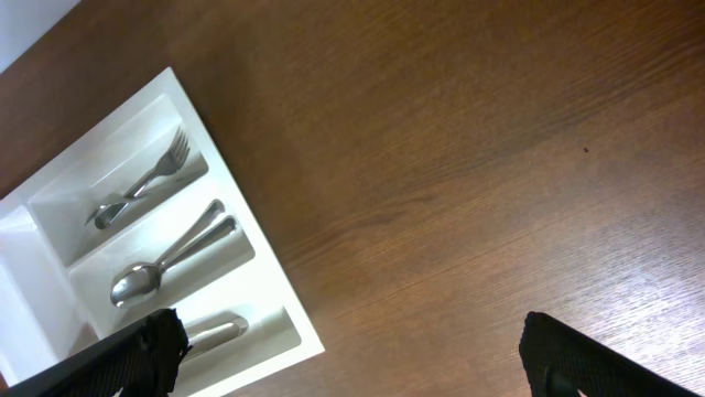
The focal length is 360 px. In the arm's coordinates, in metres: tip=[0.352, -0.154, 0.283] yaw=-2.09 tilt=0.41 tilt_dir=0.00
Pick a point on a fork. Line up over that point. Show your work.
Fork: pixel (172, 160)
Going straight down, the gripper lands at: (408, 210)
Error right in the image ≈ -0.280 m
Error up in the image ≈ 0.052 m
Image right, in the arm's axes = (cos(yaw), sin(yaw)) = (cos(-2.09), sin(-2.09)) = (-0.496, -0.868)
Image up, in the arm's axes = (-sin(yaw), cos(yaw)) = (0.868, -0.496)
Move = error right × image right + error up × image up = -0.280 × (-0.496, -0.868) + 0.052 × (0.868, -0.496) = (0.184, 0.217) m
Goal = tip + move = (0.352, -0.154) + (0.184, 0.217) = (0.536, 0.063) m
Length of the move = √(0.184² + 0.217²) = 0.285 m
Lined up before the move (within 0.02 m)? 0.285 ≥ 0.02, so no
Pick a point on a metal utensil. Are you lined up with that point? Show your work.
Metal utensil: pixel (136, 286)
Going straight down, the gripper lands at: (408, 210)
Error right in the image ≈ -0.331 m
Error up in the image ≈ -0.103 m
Image right, in the arm's axes = (cos(yaw), sin(yaw)) = (cos(-2.09), sin(-2.09)) = (-0.496, -0.868)
Image up, in the arm's axes = (-sin(yaw), cos(yaw)) = (0.868, -0.496)
Move = error right × image right + error up × image up = -0.331 × (-0.496, -0.868) + (-0.103) × (0.868, -0.496) = (0.075, 0.338) m
Goal = tip + move = (0.352, -0.154) + (0.075, 0.338) = (0.427, 0.184) m
Length of the move = √(0.075² + 0.338²) = 0.346 m
Lined up (within 0.02 m)? 0.346 ≥ 0.02, so no
